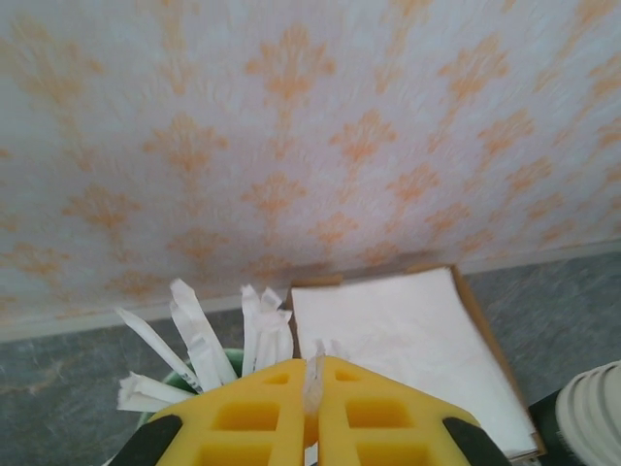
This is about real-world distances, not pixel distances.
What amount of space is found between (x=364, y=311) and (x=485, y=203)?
0.191 meters

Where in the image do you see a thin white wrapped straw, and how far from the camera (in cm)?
(312, 383), 7.5 cm

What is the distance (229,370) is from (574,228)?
0.555 meters

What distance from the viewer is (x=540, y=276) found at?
54.6 centimetres

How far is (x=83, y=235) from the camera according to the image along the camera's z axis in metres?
0.332

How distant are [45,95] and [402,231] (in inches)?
14.20

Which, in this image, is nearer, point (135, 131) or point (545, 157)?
point (135, 131)

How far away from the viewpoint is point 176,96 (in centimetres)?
24.8

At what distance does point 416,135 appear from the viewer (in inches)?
12.95

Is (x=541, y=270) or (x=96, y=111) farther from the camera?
(x=541, y=270)

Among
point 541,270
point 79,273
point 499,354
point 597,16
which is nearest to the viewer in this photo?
point 597,16

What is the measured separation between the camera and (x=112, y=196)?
0.996ft

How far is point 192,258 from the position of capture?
397 millimetres

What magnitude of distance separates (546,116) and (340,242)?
0.773ft

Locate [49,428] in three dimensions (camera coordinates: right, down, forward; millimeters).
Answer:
(-238, 181, 352)

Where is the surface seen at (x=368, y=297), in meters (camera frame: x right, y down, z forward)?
(0.071, 0.073, 0.437)

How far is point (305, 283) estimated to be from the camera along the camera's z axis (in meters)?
0.424

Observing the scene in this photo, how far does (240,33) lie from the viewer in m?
0.225
